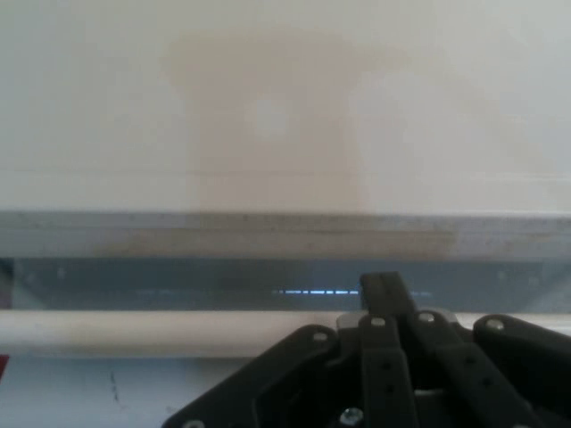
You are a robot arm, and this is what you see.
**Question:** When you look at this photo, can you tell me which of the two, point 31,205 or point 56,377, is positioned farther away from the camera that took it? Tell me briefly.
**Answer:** Point 56,377 is the farther one.

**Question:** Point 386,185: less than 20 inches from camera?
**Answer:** Yes

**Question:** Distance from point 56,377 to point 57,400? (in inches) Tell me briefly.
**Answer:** Close to 0.8 inches.

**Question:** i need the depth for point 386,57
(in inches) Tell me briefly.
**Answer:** Maybe 11.6 inches.

